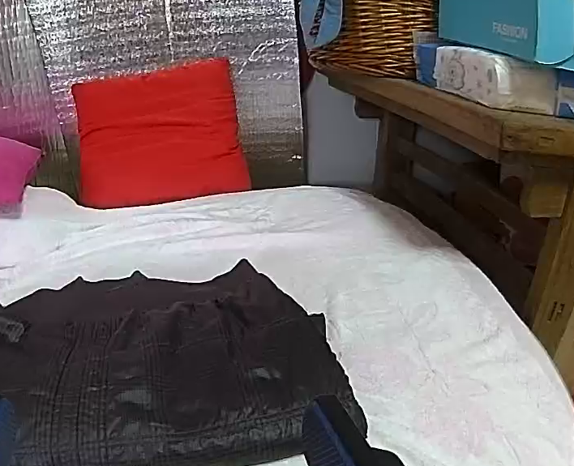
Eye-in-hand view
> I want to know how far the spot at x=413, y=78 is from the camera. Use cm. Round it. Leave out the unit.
94
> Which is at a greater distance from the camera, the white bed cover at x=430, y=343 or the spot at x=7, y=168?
spot at x=7, y=168
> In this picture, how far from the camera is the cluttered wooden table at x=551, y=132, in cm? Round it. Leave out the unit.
62
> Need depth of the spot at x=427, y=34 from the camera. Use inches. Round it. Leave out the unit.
35
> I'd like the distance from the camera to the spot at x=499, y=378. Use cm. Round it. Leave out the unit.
55
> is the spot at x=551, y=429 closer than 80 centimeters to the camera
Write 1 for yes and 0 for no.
1
